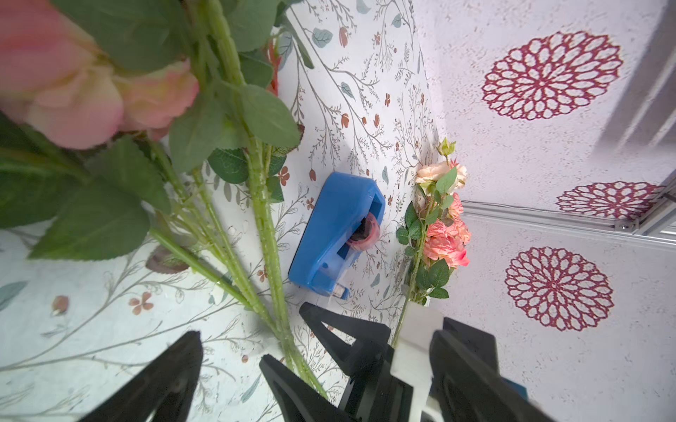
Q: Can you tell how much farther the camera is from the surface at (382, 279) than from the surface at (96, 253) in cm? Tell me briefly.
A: 30.1 centimeters farther.
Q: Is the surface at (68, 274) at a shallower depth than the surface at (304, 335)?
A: Yes.
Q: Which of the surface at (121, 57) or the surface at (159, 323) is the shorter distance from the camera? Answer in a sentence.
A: The surface at (121, 57) sits closer.
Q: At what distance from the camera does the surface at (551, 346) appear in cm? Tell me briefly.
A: Around 58.7 centimeters.
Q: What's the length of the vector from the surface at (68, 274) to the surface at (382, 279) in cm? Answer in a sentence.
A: I'd say 36.7 centimeters.
